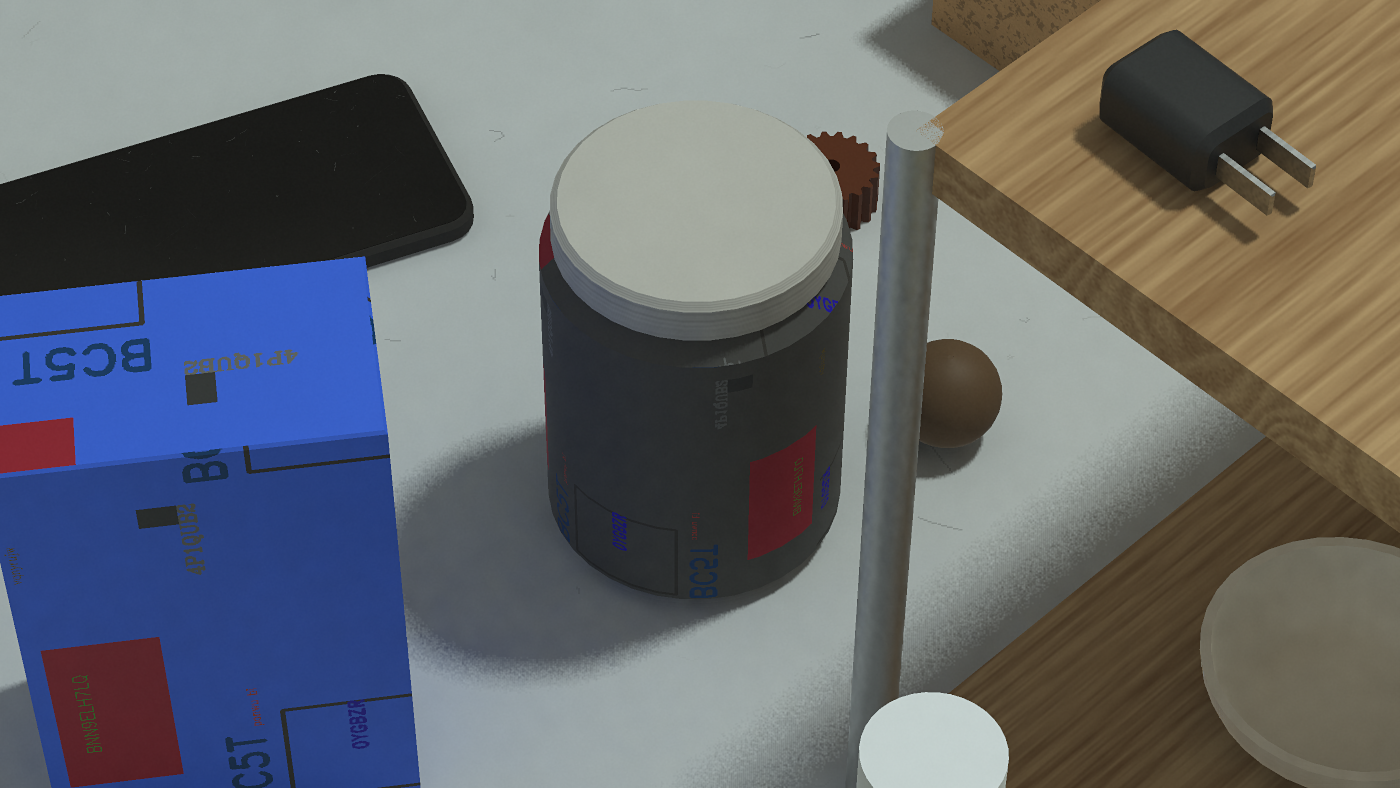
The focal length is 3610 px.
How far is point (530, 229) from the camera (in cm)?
113.5
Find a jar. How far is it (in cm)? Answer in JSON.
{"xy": [695, 348], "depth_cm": 95.6}
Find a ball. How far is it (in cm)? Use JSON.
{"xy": [958, 394], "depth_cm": 105.4}
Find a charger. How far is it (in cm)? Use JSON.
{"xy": [1196, 118], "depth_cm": 78.1}
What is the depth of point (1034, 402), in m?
1.089
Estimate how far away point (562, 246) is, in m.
0.959
